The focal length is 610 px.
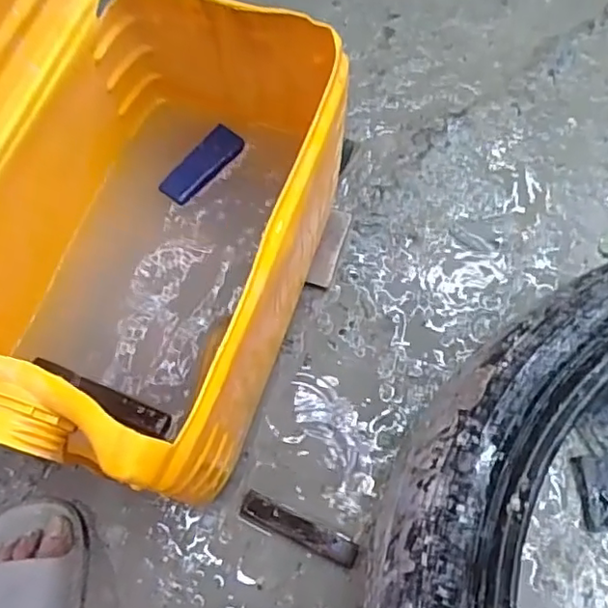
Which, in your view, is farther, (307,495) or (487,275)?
(487,275)

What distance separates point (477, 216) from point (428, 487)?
0.408 metres

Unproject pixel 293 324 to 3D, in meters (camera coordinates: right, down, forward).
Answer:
(-0.011, 0.023, 0.668)

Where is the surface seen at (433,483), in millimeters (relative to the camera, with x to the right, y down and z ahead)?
(84, 115, 396)

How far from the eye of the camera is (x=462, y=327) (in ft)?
2.190

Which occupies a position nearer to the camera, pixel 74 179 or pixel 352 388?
pixel 74 179

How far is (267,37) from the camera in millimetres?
543

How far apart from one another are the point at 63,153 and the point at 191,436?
29.4 cm

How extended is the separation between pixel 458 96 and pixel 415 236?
208 millimetres

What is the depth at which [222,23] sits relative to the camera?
0.543 meters

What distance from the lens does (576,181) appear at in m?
0.730

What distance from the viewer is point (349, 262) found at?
69.2 cm

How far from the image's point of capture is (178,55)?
59.5cm

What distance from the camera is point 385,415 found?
2.071ft

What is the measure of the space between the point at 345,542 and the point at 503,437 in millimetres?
258

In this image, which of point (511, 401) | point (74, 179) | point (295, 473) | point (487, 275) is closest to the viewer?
point (511, 401)

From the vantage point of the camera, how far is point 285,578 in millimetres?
581

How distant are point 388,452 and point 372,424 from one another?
32 millimetres

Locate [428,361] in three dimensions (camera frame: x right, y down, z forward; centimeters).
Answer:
(13.3, 6.1, 65.4)

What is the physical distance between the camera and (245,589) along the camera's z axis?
583 millimetres

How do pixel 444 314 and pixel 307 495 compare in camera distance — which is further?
pixel 444 314

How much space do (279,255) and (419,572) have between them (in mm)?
237

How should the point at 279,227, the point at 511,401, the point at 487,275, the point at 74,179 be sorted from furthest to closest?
the point at 487,275
the point at 74,179
the point at 279,227
the point at 511,401
